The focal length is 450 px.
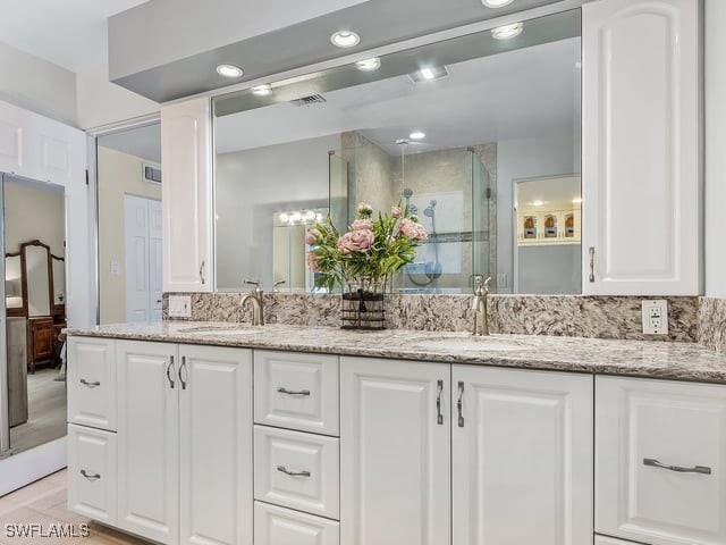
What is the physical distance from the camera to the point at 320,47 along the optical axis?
2.04 metres

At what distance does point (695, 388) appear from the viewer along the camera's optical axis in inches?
41.8

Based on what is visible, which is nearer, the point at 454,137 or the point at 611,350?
the point at 611,350

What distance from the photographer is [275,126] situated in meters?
2.51

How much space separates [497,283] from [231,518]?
4.54 ft

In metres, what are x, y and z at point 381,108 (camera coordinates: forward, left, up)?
(2.22, -0.09, 0.81)

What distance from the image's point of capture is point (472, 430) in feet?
4.19

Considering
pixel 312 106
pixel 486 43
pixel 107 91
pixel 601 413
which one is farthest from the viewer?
pixel 107 91

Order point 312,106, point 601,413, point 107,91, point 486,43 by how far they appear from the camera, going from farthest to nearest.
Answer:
point 107,91
point 312,106
point 486,43
point 601,413

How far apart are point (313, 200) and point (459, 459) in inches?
61.1

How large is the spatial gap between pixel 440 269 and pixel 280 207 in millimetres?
1003

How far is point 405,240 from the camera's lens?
197cm

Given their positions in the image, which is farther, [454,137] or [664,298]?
[454,137]

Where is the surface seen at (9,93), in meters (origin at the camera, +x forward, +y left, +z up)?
(2.66, 2.08, 1.05)

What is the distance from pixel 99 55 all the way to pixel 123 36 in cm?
77

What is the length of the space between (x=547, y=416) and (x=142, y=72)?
7.61 feet

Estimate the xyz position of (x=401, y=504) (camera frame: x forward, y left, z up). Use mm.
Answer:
(1361, -115, -700)

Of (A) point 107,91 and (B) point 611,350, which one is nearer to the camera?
(B) point 611,350

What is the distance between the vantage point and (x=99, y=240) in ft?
10.9

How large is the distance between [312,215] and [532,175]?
44.0 inches

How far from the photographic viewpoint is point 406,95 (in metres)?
2.16

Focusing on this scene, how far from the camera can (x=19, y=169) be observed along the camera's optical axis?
2578 mm

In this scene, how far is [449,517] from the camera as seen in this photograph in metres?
1.30
